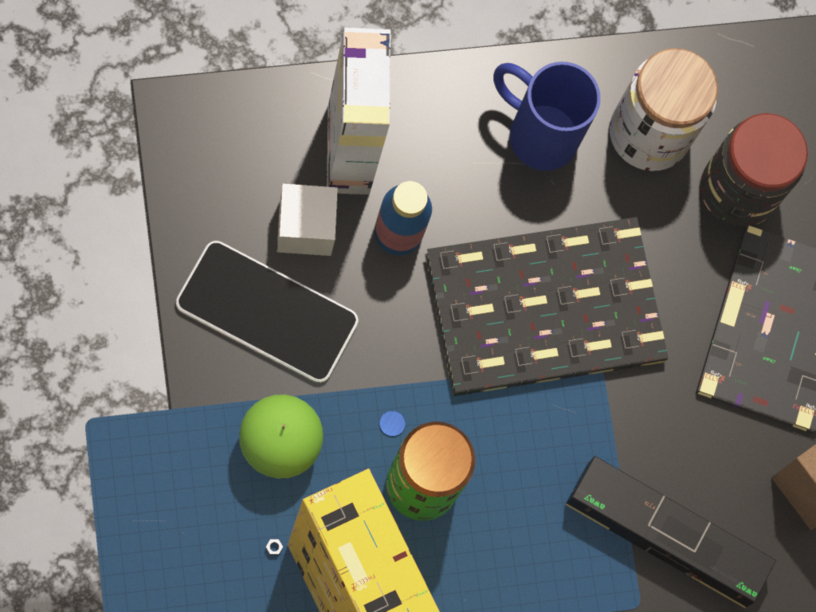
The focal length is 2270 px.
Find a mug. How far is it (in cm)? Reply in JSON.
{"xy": [556, 104], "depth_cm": 216.3}
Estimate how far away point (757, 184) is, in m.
2.05
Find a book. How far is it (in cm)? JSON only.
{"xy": [766, 332], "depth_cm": 212.5}
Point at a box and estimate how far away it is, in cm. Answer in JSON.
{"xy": [358, 110], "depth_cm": 194.8}
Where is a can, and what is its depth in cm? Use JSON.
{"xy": [430, 470], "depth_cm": 194.2}
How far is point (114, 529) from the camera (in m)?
2.02
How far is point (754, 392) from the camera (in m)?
2.11
